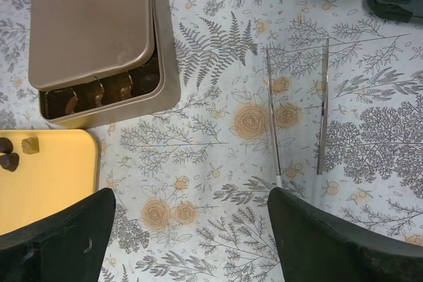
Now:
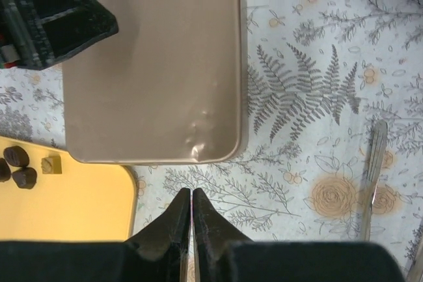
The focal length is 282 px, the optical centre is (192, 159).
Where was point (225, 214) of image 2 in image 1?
[170, 155]
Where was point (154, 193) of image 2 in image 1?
[113, 151]
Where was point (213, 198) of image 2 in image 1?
[160, 144]
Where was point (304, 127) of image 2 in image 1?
[220, 73]
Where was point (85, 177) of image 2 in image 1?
[58, 150]
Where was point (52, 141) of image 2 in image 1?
[31, 127]
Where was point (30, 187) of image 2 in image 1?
[14, 169]
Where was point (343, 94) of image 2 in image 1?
[244, 43]
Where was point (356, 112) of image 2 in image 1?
[256, 54]
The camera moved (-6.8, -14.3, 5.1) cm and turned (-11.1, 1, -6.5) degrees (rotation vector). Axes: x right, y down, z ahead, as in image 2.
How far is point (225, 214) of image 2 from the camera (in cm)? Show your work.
Match in image 1: (170, 155)
Lens distortion: small
With the camera's turn undone = (170, 155) rotated by (11.1, -1, 6.5) degrees = (168, 97)
Parallax in y = 97 − 214 = -117 px
Pixels from centre = 97 − 159 = -62 px
Depth = (focal length × move down − pixels from centre × move ahead) / parallax = (282 × (-14.3) − (-62) × 5.1) / (-117) = (-4032.6 − (-316.2)) / (-117) = -3716.4 / (-117) = 31.8 cm
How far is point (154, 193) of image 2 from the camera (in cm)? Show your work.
Match in image 1: (113, 151)
Lens distortion: small
With the camera's turn undone = (113, 151) rotated by (11.1, -1, 6.5) degrees = (110, 86)
Parallax in y = 86 − 193 = -107 px
Pixels from centre = 86 − 159 = -73 px
Depth = (focal length × move down − pixels from centre × move ahead) / parallax = (282 × (-14.3) − (-73) × 5.1) / (-107) = (-4032.6 − (-372.3)) / (-107) = -3660.3 / (-107) = 34.2 cm
